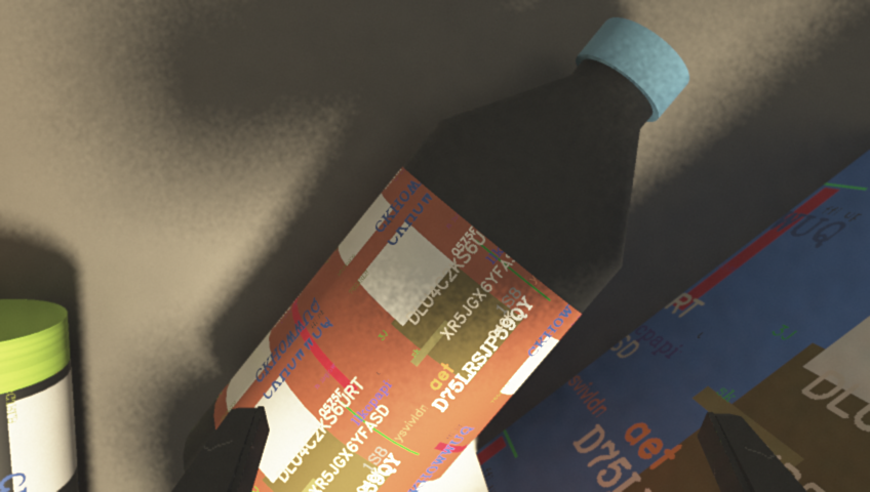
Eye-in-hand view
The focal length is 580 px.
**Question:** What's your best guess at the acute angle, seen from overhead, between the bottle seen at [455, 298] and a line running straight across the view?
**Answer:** 50 deg

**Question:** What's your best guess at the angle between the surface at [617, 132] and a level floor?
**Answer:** 33 deg

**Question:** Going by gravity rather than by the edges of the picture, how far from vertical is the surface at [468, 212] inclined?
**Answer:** 61 deg

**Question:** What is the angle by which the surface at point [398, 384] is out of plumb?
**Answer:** 82 deg

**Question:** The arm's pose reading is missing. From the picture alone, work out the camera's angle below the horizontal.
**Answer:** 77 deg

